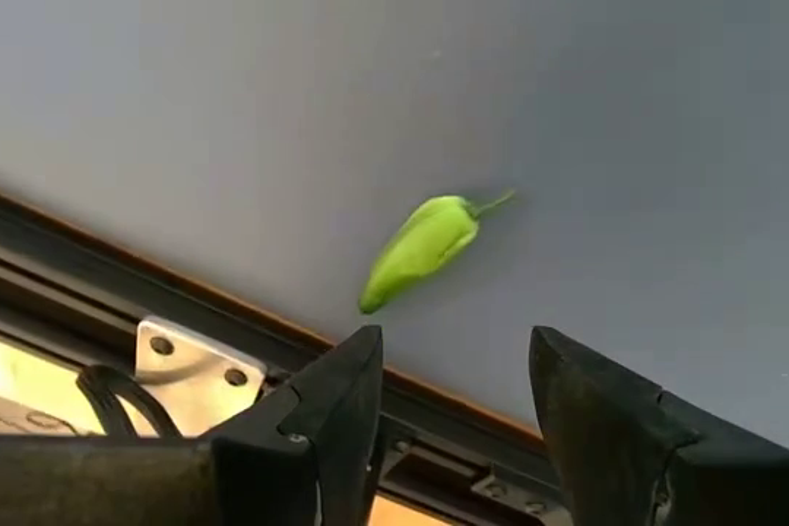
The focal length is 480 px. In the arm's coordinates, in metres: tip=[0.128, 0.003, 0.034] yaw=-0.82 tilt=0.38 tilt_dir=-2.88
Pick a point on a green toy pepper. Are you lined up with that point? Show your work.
Green toy pepper: pixel (425, 250)
Going straight down, the gripper lands at: (460, 244)
Gap right in the image ≈ -0.010 m
Gap up in the image ≈ -0.003 m
Image right, in the arm's axes = (cos(yaw), sin(yaw)) = (cos(-0.82), sin(-0.82)) = (0.682, -0.731)
Image up, in the arm's axes = (-sin(yaw), cos(yaw)) = (0.731, 0.682)
Move = gap right · image right + gap up · image up = -0.010 · (0.682, -0.731) + (-0.003) · (0.731, 0.682) = (-0.009, 0.005) m
Goal = tip + move = (0.128, 0.003) + (-0.009, 0.005) = (0.119, 0.008) m
Distance to move = √((-0.009)² + 0.005²) = 0.010 m
Lined up (within 0.02 m)? 0.010 < 0.02, so yes
